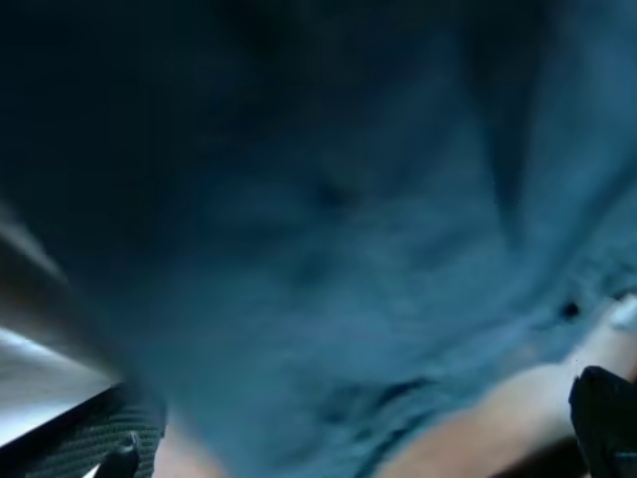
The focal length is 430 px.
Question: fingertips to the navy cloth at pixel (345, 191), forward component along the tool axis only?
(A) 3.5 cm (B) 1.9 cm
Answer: B

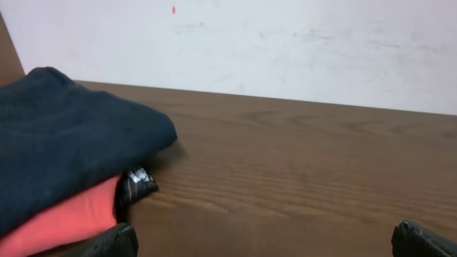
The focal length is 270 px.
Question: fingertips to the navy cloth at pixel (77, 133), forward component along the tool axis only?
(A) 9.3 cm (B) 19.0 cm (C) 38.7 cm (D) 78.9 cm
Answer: B

